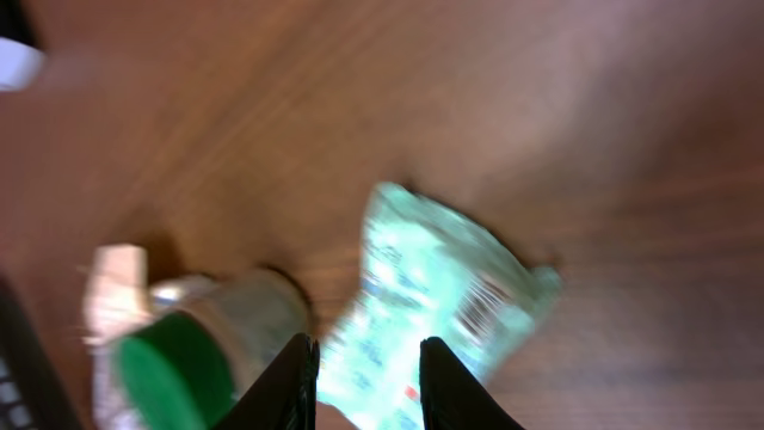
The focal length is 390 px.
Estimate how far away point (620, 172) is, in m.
0.128
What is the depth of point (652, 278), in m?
0.132
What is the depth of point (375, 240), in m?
0.174
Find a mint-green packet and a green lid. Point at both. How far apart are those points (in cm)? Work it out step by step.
Mint-green packet: at (449, 288), depth ≈ 15.6 cm
Green lid: at (171, 364), depth ≈ 15.8 cm
Difference in the image plane ≈ 11.8 cm
Depth difference = 15.8 − 15.6 = 0.2 cm
Distance = √(difference in the image plane² + depth difference²) = √(11.8² + 0.2²) = 11.8 cm
